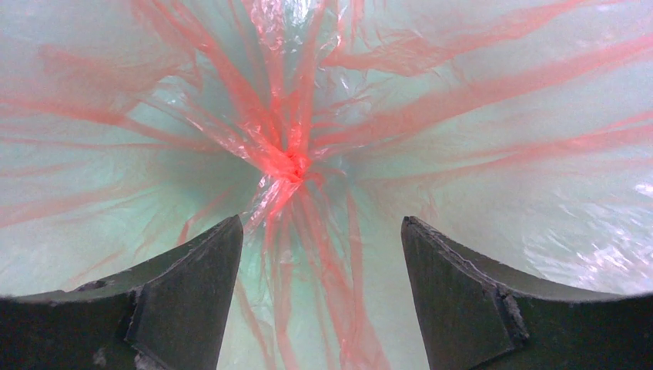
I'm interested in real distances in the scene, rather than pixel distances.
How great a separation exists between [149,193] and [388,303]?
13.7 centimetres

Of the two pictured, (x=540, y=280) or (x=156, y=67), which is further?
(x=156, y=67)

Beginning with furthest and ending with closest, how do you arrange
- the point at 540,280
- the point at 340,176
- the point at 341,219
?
1. the point at 340,176
2. the point at 341,219
3. the point at 540,280

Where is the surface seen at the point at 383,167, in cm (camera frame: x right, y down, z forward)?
(3.5, -1.1, 20.1)

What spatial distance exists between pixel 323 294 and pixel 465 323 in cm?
11.7

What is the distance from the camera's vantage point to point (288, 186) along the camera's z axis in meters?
0.237

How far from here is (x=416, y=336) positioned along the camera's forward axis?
152mm

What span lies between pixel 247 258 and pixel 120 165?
10.1cm

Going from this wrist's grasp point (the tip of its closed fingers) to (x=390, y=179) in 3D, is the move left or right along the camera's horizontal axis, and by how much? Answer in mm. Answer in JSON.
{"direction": "right", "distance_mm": 40}

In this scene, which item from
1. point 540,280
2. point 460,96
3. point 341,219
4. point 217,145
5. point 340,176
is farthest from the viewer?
point 340,176

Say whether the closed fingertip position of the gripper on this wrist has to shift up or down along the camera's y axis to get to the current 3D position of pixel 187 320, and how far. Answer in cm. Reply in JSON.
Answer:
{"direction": "down", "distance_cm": 2.0}

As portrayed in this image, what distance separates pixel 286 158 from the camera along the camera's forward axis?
22.6 cm

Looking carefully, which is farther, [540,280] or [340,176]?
[340,176]

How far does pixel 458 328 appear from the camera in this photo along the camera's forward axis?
0.087 meters

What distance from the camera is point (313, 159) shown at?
0.234 m

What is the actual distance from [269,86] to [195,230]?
97 mm

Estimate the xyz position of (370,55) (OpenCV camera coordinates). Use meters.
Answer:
(0.020, -0.058, 0.148)

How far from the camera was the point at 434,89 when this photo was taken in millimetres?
142

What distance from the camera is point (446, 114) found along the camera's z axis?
14.6cm

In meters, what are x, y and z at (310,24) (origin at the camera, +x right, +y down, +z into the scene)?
(-0.006, -0.072, 0.147)

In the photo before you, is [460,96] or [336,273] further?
[336,273]

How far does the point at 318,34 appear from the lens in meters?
0.151

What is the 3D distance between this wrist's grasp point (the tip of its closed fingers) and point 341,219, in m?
0.081

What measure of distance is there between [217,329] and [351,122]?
138 mm

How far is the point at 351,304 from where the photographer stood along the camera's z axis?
18.0 cm

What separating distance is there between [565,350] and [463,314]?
0.032 m

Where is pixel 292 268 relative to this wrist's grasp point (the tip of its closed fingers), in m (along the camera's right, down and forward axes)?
(-0.019, 0.036, 0.062)
